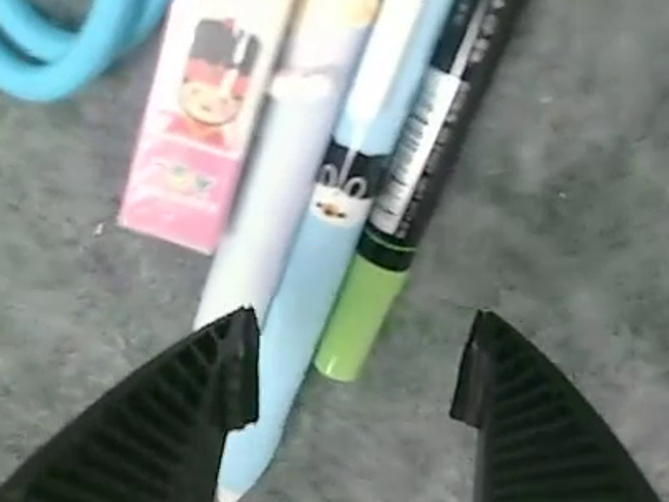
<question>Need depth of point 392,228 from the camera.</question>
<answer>13.1 cm</answer>
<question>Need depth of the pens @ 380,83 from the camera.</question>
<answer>11.8 cm</answer>
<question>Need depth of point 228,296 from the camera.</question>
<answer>13.4 cm</answer>
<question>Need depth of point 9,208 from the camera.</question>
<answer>13.5 cm</answer>
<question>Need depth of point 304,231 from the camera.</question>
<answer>13.1 cm</answer>
